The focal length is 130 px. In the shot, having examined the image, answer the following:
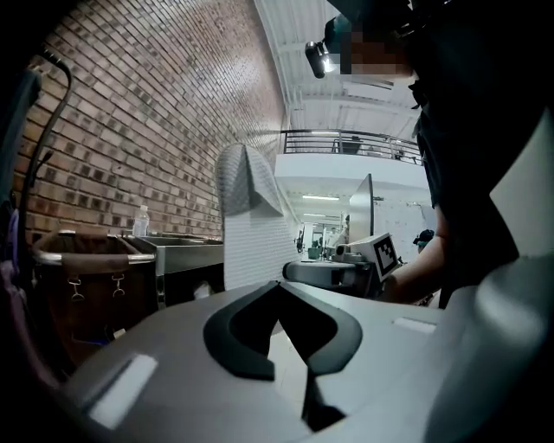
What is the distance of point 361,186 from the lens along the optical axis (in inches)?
53.82

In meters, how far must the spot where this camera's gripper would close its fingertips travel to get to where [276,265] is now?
0.067

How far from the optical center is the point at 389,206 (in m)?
1.688

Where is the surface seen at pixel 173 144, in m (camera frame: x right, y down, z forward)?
(-0.656, -0.486, 0.630)

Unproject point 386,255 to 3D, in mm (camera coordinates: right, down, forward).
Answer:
(172, 55, 167)

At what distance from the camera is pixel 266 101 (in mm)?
1943

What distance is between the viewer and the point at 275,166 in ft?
9.468

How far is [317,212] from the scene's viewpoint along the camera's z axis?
521.3cm

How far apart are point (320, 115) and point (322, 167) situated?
2626 mm

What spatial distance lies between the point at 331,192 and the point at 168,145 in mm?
3668

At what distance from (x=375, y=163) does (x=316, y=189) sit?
159.4 centimetres

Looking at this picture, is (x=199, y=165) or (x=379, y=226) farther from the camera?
(x=379, y=226)

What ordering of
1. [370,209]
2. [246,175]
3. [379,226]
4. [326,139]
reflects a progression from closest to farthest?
[246,175] → [370,209] → [379,226] → [326,139]

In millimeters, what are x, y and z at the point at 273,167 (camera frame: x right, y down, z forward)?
(-86, -1162, 2735)

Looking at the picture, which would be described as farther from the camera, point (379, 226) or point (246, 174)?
point (379, 226)

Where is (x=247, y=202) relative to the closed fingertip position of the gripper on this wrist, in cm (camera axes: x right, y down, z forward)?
(-4.9, -7.8, 6.7)

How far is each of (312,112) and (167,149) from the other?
4722 mm

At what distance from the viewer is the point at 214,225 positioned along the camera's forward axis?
1.139 meters

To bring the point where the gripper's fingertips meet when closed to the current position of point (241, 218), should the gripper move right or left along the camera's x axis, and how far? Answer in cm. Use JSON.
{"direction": "left", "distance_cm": 5.4}

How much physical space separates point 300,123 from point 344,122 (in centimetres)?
154.3

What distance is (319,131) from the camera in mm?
2946

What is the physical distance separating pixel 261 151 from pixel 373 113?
451.4 centimetres

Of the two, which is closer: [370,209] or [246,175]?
[246,175]

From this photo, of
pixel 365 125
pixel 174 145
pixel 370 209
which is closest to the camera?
pixel 174 145

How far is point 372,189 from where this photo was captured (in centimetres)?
109.4

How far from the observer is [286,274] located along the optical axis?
6.93 inches

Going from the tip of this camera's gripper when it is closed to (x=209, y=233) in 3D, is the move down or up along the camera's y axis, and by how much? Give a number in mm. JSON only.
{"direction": "down", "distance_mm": 59}
